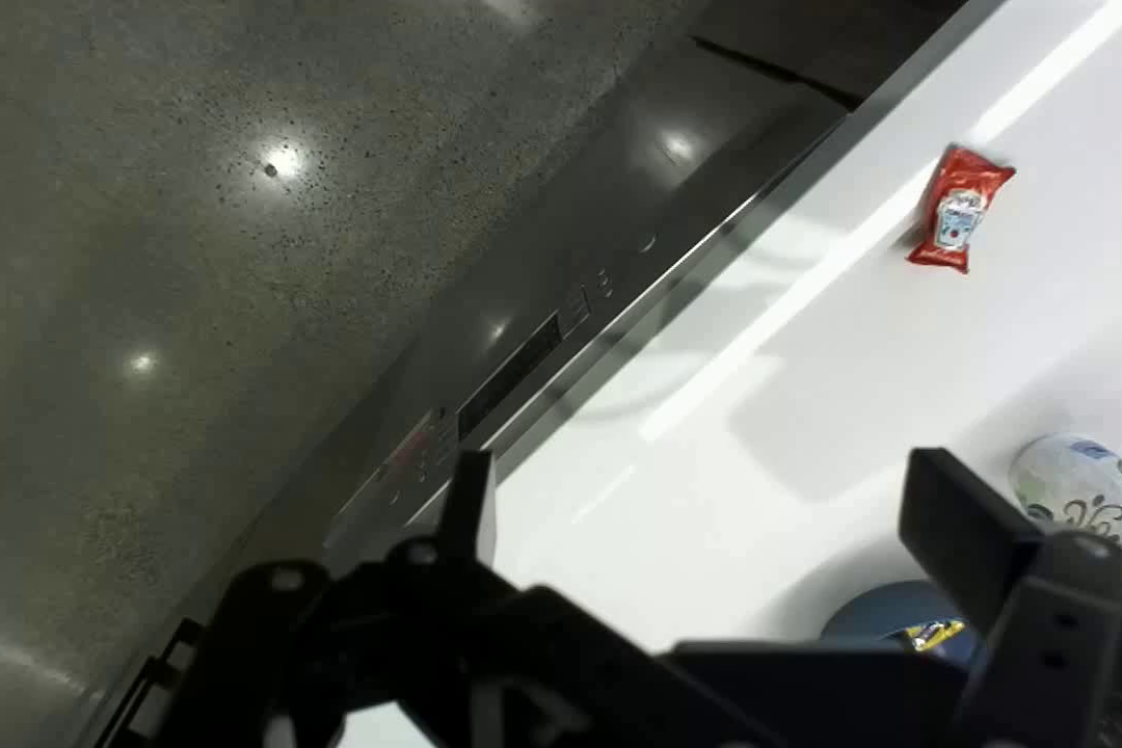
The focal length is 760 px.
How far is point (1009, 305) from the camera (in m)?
0.459
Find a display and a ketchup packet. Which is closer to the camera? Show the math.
Display: pixel (510, 376), depth: about 58.9 cm
Ketchup packet: pixel (960, 214), depth: about 42.5 cm
Compare the depths: 42.5 < 58.9
Closer to the camera: ketchup packet
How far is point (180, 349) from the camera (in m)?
1.403
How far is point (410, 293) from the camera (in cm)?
136.2
